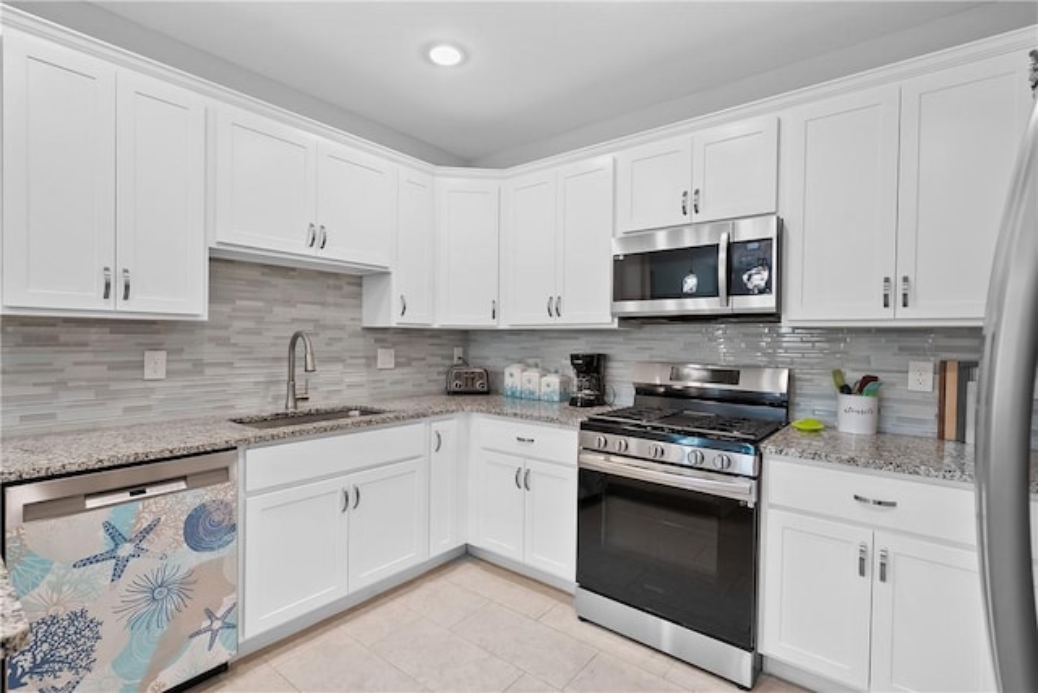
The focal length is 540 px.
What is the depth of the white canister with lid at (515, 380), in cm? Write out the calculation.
Edges: (516, 363), (511, 397)
Physical size ≈ 22.0 cm
Apparent size = sqrt((516 - 511)^2 + (397 - 363)^2) = 34 px
Distance from the camera = focal length * physical size / apparent size = 540 * 22.0 / 34 = 349.4 cm
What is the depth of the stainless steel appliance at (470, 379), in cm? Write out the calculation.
Edges: (446, 380), (489, 380)
Physical size ≈ 29.4 cm
Apparent size = 489 - 446 = 43 px
Distance from the camera = focal length * physical size / apparent size = 540 * 29.4 / 43 = 369.2 cm
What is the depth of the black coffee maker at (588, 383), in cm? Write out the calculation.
Edges: (588, 352), (588, 407)
Physical size ≈ 31.4 cm
Apparent size = 407 - 352 = 55 px
Distance from the camera = focal length * physical size / apparent size = 540 * 31.4 / 55 = 308.3 cm
